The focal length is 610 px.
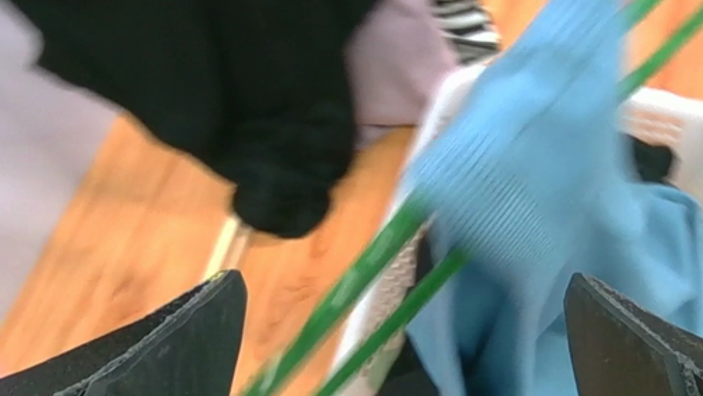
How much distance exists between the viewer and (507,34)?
2.253ft

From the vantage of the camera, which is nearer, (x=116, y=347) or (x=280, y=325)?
(x=116, y=347)

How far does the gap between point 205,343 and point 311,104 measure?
44.6cm

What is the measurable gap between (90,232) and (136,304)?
122 mm

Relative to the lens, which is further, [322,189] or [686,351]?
[322,189]

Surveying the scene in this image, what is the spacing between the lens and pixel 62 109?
29.51 inches

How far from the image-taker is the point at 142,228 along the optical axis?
28.84 inches

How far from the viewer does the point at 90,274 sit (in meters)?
0.729

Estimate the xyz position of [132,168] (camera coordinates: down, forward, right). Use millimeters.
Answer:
(-36, 775, -268)

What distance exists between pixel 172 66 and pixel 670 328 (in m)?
0.481

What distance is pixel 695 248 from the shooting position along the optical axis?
40.9 cm

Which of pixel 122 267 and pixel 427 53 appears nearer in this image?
pixel 427 53

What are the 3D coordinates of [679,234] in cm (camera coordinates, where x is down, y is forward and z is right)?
(2.6, 41.3, 23.7)

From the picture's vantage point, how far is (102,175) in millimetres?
785

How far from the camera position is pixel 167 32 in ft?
1.610

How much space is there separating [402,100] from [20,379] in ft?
1.773

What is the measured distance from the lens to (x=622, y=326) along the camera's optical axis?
102 millimetres
